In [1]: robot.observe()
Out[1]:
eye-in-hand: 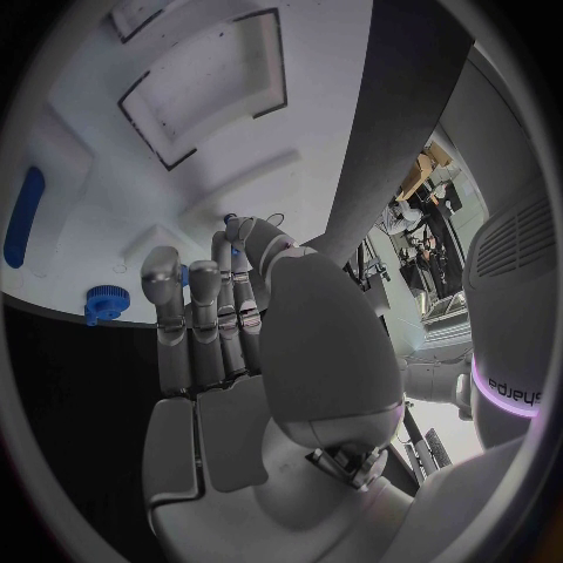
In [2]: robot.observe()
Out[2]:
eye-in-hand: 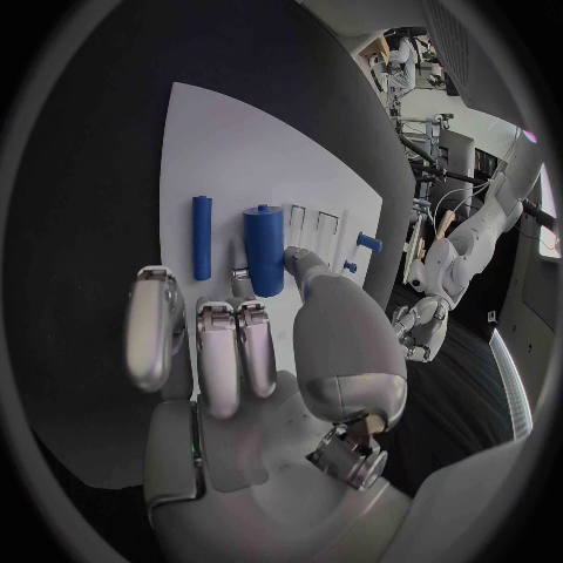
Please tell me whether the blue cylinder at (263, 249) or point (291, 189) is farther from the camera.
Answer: point (291, 189)
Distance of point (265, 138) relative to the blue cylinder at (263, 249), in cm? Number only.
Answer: 8.4
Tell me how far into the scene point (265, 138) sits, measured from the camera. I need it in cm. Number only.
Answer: 12.0
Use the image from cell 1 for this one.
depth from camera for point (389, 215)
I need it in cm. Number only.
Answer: 226.5
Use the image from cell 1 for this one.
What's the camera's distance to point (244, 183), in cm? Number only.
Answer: 11.0
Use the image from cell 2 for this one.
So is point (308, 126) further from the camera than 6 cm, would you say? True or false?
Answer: true
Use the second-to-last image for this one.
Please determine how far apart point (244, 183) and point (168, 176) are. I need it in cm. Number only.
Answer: 5.5
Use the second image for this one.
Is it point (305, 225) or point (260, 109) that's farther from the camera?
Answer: point (305, 225)
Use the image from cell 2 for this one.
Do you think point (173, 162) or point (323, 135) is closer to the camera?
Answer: point (173, 162)
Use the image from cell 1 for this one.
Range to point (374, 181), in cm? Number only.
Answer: 18.7
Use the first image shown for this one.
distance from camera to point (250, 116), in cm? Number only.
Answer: 6.0
